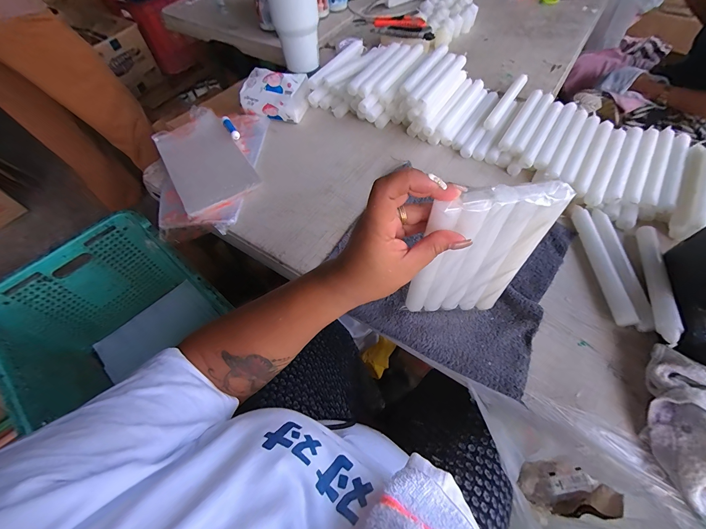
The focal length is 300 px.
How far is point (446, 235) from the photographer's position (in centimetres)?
24.5

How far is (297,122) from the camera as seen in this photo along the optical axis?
640 millimetres

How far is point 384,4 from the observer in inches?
36.53

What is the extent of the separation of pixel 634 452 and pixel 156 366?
0.48 m

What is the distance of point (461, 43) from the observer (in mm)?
793

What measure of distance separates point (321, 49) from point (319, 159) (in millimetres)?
508

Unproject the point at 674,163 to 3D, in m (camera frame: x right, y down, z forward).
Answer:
(0.512, -0.161, 0.485)

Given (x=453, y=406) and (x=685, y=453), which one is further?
(x=453, y=406)

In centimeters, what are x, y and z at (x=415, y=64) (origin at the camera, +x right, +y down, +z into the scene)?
(12.8, -41.2, 62.7)

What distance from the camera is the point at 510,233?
0.27 meters

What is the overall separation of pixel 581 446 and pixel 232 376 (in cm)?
37.6

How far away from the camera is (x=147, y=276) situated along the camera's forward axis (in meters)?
0.87

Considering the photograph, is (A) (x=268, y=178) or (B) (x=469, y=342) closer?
(B) (x=469, y=342)

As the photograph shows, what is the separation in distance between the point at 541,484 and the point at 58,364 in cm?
117.2

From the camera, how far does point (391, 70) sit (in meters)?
0.61

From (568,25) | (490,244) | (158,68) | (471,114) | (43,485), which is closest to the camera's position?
(43,485)

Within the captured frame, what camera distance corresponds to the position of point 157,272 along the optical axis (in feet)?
2.91

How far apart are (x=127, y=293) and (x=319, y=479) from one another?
0.88 metres

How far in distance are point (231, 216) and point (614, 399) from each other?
0.56 m

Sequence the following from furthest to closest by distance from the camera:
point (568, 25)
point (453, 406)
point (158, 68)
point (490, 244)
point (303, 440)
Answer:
point (158, 68) > point (568, 25) > point (453, 406) > point (490, 244) > point (303, 440)

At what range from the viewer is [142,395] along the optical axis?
248 millimetres

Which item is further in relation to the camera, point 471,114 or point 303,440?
point 471,114

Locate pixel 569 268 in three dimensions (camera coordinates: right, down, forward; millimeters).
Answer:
(308, 6, 433)
